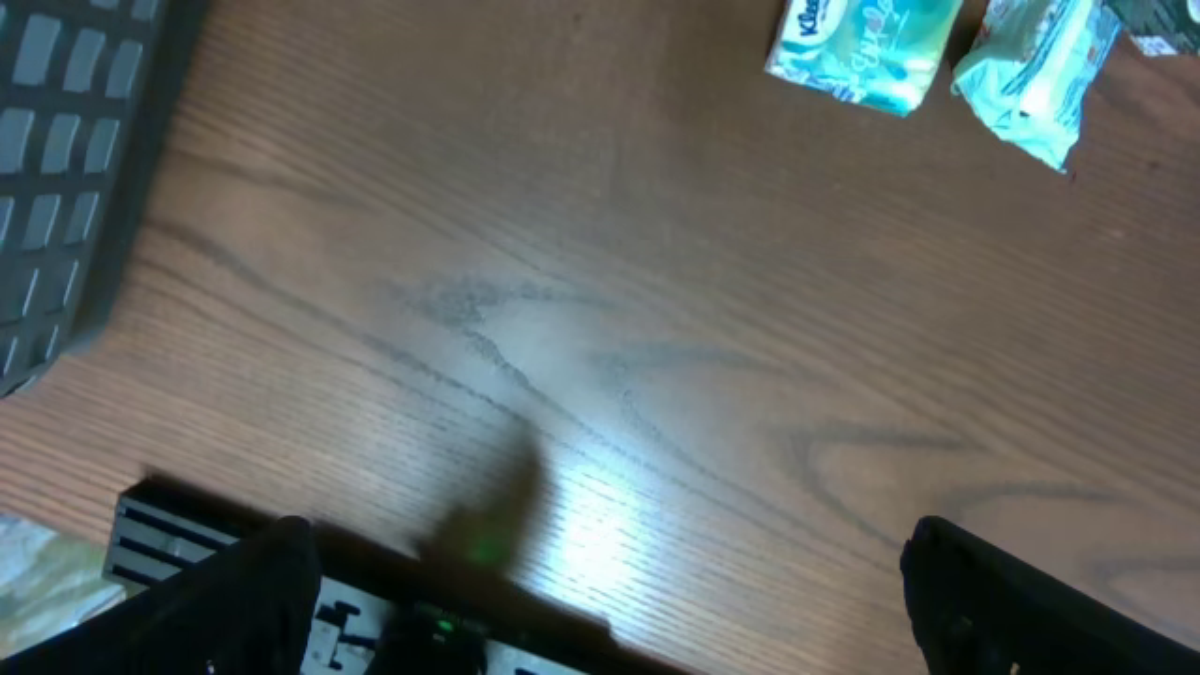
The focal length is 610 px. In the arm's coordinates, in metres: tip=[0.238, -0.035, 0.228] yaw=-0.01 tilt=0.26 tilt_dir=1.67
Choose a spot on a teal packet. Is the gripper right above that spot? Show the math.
Teal packet: at (1026, 72)
Spot straight below the gripper: (614, 316)
Gap right in the picture ≈ 0.176 m
Gap up in the picture ≈ 0.116 m
Picture right, in the arm's axes = (cos(yaw), sin(yaw)) = (cos(-0.01), sin(-0.01)) = (1.000, -0.010)
Picture up, in the arm's axes = (-sin(yaw), cos(yaw)) = (0.010, 1.000)
Move = gap right × picture right + gap up × picture up = 0.176 × (1.000, -0.010) + 0.116 × (0.010, 1.000) = (0.177, 0.114) m
Target = tip + move = (0.238, -0.035) + (0.177, 0.114) = (0.415, 0.079) m
Distance to move = √(0.177² + 0.114²) = 0.211 m
Lined up (within 0.02 m)? 0.211 ≥ 0.02, so no
